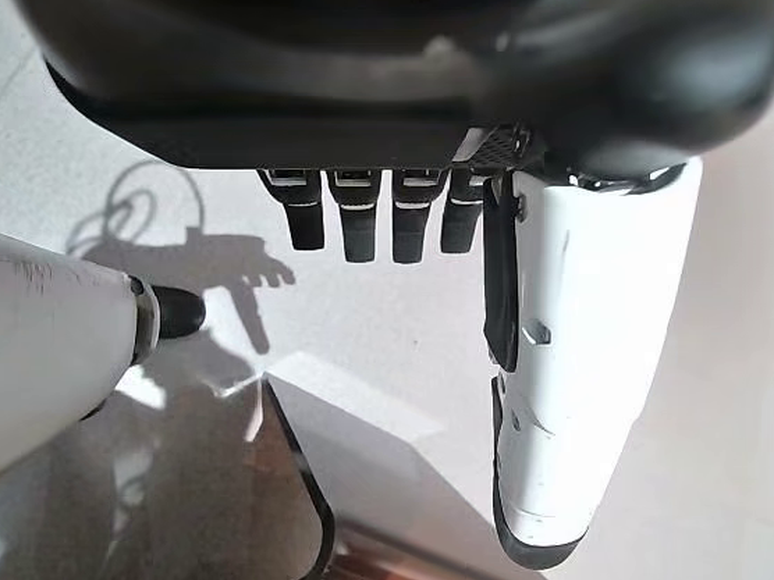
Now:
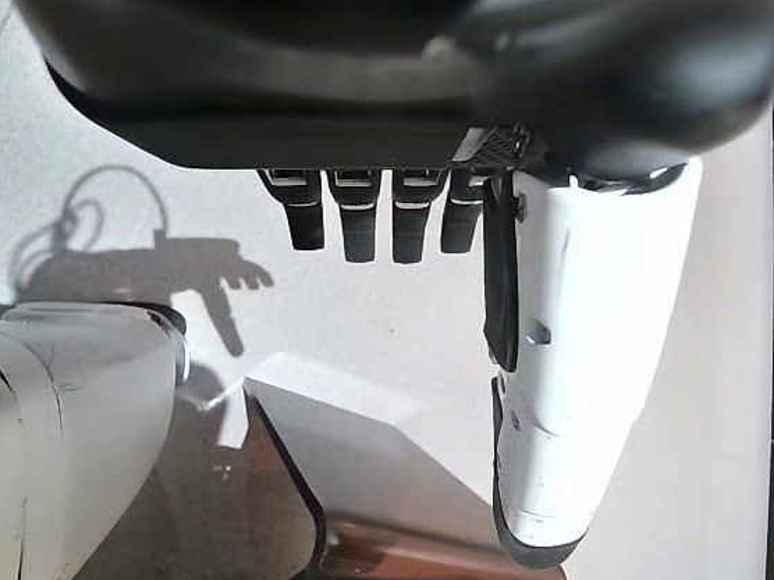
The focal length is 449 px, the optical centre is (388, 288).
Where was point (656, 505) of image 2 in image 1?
[678, 563]
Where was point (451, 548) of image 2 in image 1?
[463, 578]
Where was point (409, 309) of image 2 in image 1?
[435, 322]
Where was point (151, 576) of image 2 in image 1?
[140, 567]
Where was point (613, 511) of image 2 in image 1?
[631, 563]
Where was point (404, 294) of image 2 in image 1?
[431, 305]
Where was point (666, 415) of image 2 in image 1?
[696, 466]
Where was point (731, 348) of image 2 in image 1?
[772, 403]
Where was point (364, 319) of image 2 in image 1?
[387, 326]
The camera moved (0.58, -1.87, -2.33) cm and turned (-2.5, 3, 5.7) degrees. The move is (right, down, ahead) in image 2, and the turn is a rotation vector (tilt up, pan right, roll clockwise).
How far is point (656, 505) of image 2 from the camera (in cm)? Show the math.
In image 1: (678, 563)
Lens distortion: small
Corrected for the turn = (678, 563) rotated by (2.5, -3, -5.7) degrees = (663, 501)
Shift in x = 663 - 656 = 7 px, too small to triangulate
Estimated depth ≈ 110.4 cm
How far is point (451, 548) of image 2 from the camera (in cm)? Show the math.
In image 1: (463, 578)
Lens distortion: small
Corrected for the turn = (463, 578) rotated by (2.5, -3, -5.7) degrees = (464, 541)
Shift in x = 464 - 451 = 13 px
Pixels from centre = 464 - 388 = 76 px
Depth = (focal length * move right - pixels from centre * move ahead) / shift = (449 * 0.58 - 76 * (-2.33)) / 13 = (260.42 - (-177.08)) / 13 = 437.5 / 13 = 33.7 cm
